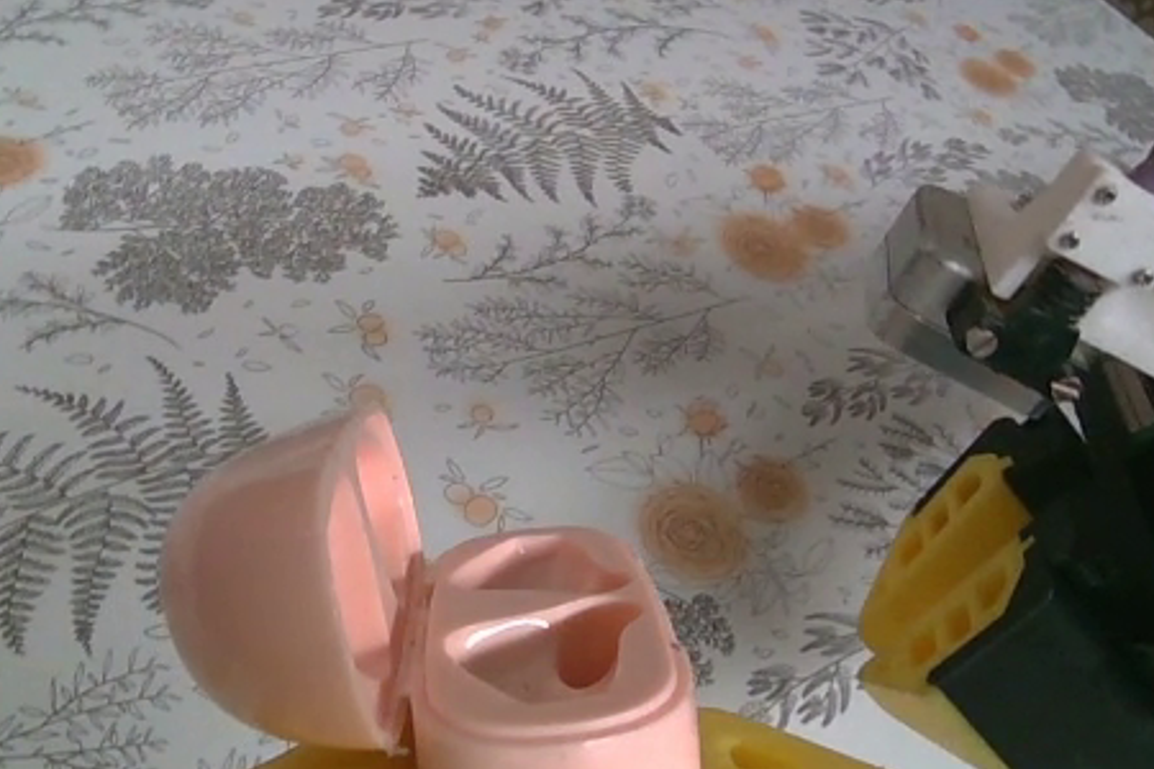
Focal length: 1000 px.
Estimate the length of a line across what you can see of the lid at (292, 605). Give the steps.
Physical size ≈ 2.2 cm
Endpoints: (292, 434), (292, 739)
Size in pixels = 739 − 434 = 305 px
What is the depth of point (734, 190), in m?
0.502
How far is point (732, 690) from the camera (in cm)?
32.7
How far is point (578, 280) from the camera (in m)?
0.434
